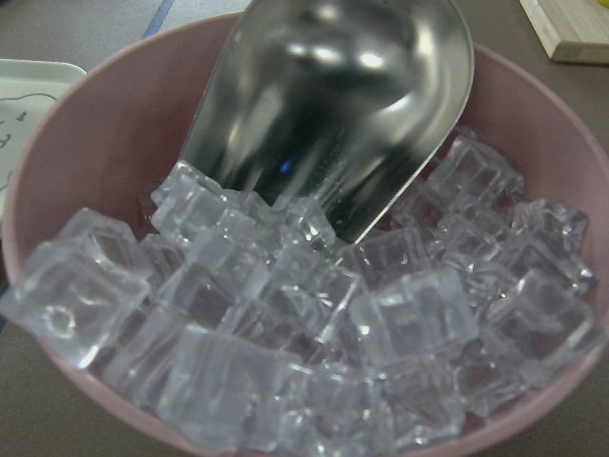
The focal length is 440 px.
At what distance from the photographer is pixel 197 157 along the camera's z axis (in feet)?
0.62

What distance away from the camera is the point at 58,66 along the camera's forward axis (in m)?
0.33

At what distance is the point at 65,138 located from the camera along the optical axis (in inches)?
6.91

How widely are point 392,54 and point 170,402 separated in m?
0.15

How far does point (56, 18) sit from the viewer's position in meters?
0.39

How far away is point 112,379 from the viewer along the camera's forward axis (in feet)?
0.36

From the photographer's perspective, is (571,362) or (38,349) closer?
(571,362)

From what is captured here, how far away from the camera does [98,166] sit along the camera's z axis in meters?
0.19

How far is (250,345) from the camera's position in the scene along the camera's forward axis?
0.11 metres

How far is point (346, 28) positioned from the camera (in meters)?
0.18

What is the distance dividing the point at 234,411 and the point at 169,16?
391 mm

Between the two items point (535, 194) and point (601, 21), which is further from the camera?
point (601, 21)

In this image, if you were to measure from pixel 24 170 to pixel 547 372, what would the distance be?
174 millimetres

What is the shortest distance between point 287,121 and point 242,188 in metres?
0.03

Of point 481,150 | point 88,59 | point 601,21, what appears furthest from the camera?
point 601,21

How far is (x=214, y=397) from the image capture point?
0.340 ft

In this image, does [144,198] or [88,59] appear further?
[88,59]

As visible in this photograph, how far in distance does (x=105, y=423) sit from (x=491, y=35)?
0.41 m

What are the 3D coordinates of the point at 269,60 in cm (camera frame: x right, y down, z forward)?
(-1.4, -7.0, 18.1)

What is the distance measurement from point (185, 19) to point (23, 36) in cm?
13.5

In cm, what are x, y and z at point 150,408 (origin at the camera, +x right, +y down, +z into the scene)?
(-3.7, 4.3, 10.6)

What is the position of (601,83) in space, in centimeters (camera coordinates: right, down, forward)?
(23.8, -11.9, 35.3)

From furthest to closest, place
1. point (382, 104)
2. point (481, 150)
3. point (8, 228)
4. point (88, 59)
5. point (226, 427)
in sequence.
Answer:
point (88, 59)
point (481, 150)
point (382, 104)
point (8, 228)
point (226, 427)
